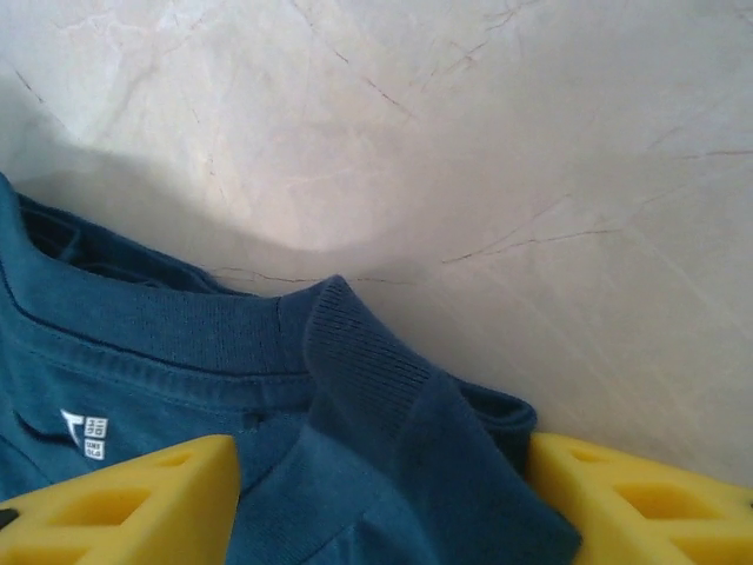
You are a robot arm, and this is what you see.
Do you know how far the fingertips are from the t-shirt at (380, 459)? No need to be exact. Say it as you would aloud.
fourteen millimetres

